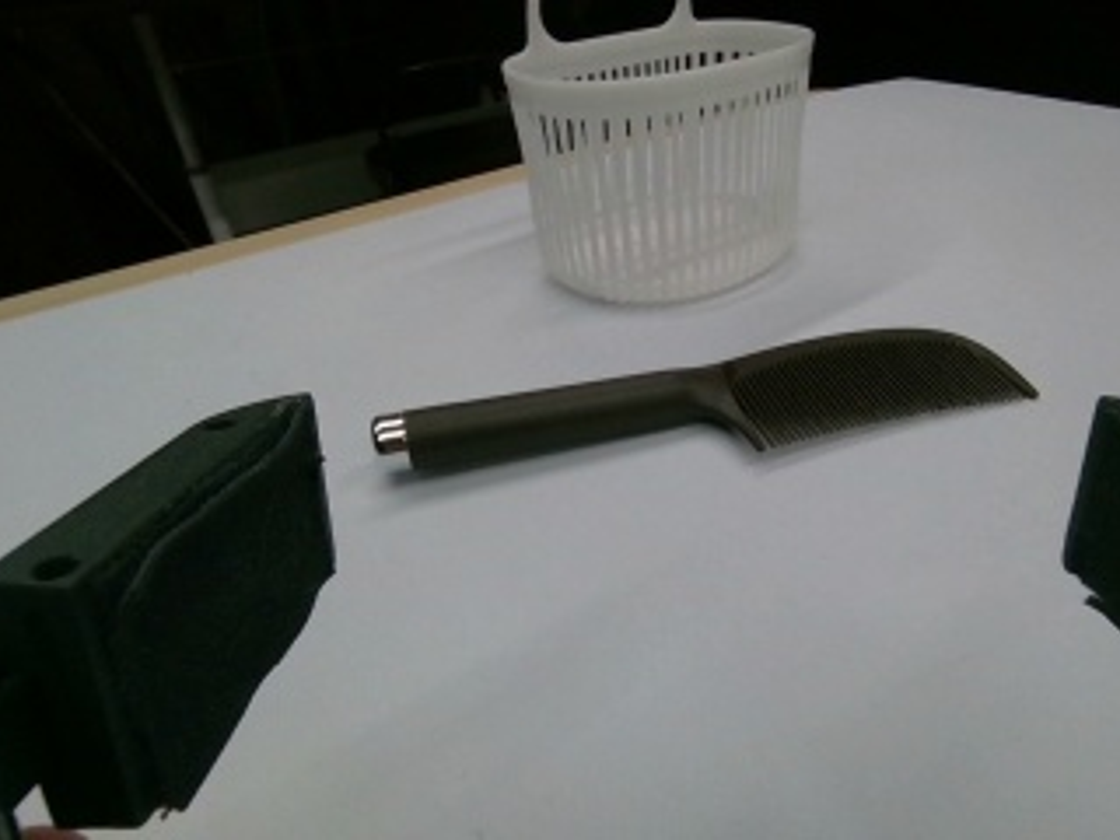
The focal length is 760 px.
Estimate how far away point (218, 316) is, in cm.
34.2
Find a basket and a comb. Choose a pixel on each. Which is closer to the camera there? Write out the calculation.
Basket: at (659, 155), depth ≈ 28.6 cm
Comb: at (698, 404), depth ≈ 25.1 cm
Depths: 25.1 < 28.6
Answer: comb
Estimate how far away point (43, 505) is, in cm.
23.1
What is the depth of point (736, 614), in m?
0.187
